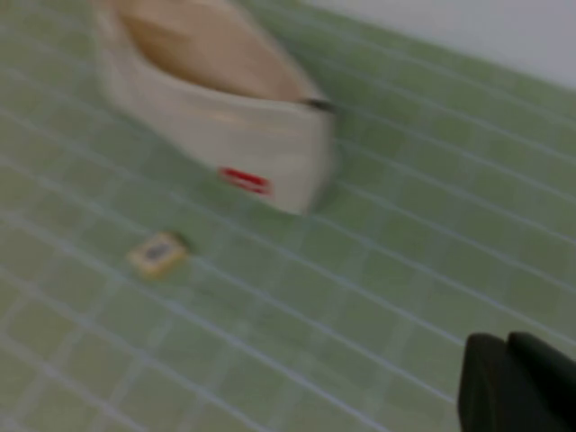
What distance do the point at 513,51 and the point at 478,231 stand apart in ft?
0.563

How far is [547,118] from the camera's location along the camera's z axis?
0.415 meters

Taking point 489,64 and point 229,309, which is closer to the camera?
point 229,309

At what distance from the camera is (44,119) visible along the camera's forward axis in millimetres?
390

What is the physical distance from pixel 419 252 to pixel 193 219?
15.0 cm

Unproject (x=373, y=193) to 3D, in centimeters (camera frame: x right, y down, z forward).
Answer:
(6.4, -2.0, 37.0)

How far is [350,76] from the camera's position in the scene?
41.8cm

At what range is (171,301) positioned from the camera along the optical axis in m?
0.331

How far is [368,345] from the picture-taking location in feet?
1.051

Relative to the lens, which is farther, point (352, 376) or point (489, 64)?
point (489, 64)

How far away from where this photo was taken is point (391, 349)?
320mm

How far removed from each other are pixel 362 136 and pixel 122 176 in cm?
17.1

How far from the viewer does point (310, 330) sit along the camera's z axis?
324 mm

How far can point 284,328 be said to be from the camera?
0.324 meters

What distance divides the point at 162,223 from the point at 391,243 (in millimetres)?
150

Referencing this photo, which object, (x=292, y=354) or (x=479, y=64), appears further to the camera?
(x=479, y=64)

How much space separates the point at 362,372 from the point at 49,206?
22.5 cm

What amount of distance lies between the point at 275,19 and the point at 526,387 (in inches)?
15.93

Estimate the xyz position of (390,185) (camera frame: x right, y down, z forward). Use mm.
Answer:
(76, -25, 374)

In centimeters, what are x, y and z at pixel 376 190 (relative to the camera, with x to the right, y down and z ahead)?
(6.6, -2.2, 37.1)

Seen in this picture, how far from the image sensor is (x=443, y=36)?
0.448 m
